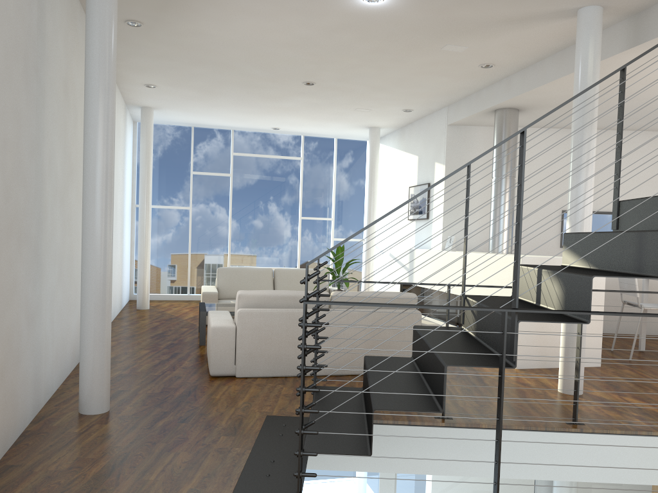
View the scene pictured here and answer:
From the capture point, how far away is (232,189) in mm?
8056

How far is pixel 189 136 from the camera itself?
25.8ft

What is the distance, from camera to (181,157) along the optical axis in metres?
7.86

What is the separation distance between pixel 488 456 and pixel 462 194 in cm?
375

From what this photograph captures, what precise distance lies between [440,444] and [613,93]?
340 centimetres

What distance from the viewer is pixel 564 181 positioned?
20.2 ft

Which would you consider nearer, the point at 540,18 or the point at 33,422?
the point at 33,422

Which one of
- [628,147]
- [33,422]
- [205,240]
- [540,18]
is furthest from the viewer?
[205,240]

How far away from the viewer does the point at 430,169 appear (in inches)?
257

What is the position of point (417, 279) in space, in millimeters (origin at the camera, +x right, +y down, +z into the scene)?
(941, 194, 6065)

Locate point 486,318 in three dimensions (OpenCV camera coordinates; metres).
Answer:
(0.67, 0.24, 2.42)

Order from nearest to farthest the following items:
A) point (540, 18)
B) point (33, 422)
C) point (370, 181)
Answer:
point (33, 422), point (540, 18), point (370, 181)

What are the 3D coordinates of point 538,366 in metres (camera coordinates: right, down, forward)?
(1.59, 0.79, 4.31)

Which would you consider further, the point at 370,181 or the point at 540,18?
the point at 370,181

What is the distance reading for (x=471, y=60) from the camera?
4.58 m

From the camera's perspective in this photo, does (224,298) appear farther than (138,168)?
No

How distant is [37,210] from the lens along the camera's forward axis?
2.75 m

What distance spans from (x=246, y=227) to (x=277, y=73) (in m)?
3.29

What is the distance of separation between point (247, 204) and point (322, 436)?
6222 millimetres

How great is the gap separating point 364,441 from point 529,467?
1.24m

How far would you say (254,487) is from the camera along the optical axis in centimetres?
210

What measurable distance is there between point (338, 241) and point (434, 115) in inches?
104

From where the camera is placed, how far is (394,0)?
3508mm
